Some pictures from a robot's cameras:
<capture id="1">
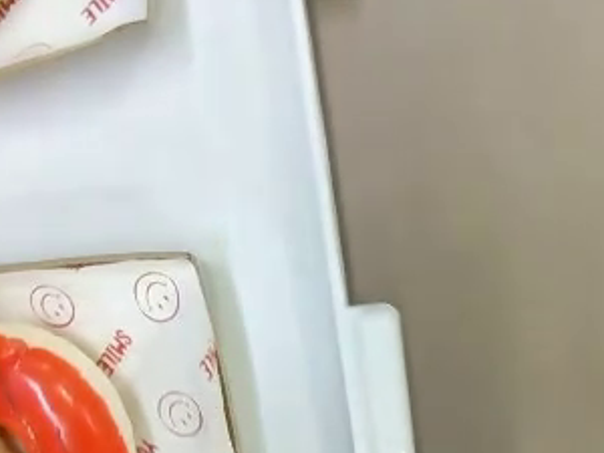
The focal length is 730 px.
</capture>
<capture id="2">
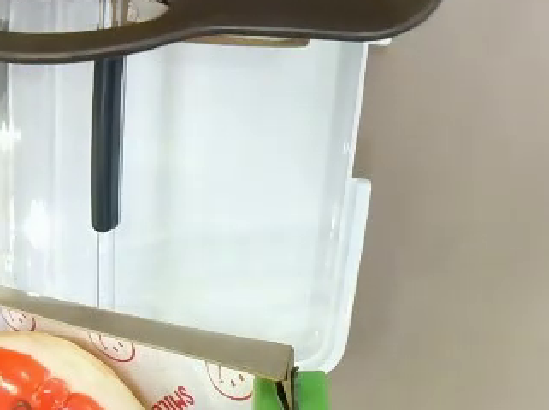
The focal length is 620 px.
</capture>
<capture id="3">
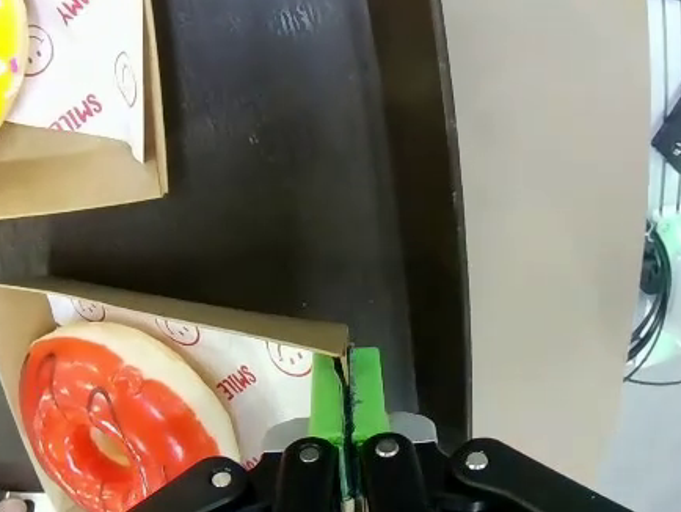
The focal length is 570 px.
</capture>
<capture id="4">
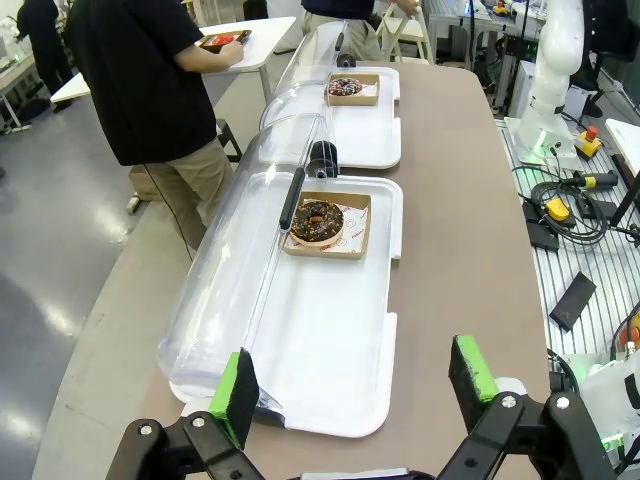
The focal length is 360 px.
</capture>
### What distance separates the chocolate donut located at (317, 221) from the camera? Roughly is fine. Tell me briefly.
It's roughly 62 cm from the lens.

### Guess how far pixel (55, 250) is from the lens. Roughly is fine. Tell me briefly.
Roughly 189 cm from the viewpoint.

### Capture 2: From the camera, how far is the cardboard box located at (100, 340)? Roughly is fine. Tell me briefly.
About 18 cm from the camera.

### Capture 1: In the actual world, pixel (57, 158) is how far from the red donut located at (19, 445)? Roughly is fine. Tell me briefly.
It comes to 10 cm.

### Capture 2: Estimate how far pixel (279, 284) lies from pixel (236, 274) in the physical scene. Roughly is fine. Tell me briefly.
I'd say 4 cm.

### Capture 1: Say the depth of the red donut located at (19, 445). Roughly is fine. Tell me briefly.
24 cm from the camera.

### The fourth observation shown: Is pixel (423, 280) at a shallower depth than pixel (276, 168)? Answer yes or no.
No.

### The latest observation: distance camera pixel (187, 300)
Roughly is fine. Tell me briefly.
About 40 cm.

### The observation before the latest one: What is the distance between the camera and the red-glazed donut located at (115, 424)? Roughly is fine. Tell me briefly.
Approximately 17 cm.

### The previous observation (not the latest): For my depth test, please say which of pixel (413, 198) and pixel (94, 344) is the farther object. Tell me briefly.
It would be pixel (413, 198).

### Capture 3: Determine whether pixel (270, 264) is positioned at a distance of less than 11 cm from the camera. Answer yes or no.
No.

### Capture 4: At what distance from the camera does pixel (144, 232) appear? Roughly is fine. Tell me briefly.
Estimated at 191 cm.

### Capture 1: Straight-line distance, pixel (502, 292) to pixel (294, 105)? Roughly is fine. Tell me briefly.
Around 9 cm, point to point.

